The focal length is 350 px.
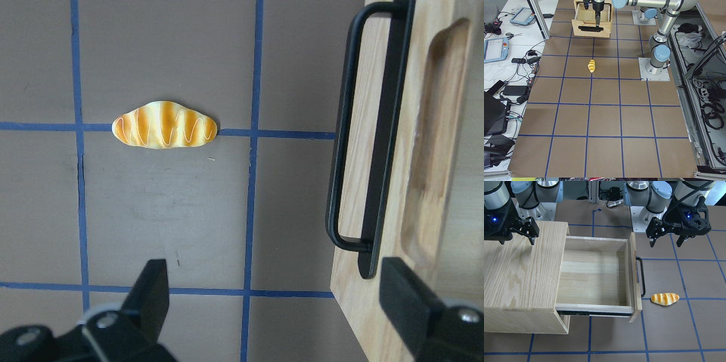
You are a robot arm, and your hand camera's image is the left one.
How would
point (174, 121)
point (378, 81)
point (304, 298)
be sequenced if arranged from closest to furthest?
point (378, 81)
point (174, 121)
point (304, 298)

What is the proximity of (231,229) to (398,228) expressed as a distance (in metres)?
0.324

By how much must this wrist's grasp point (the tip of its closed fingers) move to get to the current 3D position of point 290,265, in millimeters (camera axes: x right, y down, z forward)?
(52, 89, 368)

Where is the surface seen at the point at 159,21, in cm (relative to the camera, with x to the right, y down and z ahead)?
(-11.6, -20.8, 46.3)

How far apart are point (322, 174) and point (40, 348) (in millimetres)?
446

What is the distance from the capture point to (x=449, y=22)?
0.592 feet

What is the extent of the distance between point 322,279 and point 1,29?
22.15 inches

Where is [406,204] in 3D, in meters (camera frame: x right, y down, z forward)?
(0.094, 0.015, 0.210)

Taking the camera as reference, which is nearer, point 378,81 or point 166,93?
point 378,81

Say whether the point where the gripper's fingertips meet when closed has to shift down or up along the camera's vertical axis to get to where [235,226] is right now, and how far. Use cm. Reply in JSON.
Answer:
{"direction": "down", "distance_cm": 3.0}

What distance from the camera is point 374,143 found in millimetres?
249

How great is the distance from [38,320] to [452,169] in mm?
596

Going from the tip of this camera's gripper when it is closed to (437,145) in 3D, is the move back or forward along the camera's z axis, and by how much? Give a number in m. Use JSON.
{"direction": "forward", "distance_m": 0.036}

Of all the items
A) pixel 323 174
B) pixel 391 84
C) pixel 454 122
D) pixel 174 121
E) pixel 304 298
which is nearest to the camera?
pixel 454 122

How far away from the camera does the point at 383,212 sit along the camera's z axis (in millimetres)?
237

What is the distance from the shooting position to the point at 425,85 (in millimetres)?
200

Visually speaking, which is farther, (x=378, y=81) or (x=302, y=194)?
(x=302, y=194)

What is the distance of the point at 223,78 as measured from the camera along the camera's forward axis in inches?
18.78

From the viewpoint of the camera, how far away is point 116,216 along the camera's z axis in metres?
0.509

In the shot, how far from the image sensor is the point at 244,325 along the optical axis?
0.544 meters

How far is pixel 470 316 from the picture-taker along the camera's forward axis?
9.8cm

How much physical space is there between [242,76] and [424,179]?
1.069ft

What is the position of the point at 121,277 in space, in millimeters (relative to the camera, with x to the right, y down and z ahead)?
(-189, 147, 527)

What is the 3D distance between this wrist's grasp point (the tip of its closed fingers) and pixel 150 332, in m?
0.062

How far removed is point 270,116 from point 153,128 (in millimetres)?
156

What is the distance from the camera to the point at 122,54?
470 millimetres

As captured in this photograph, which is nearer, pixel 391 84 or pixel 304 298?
pixel 391 84
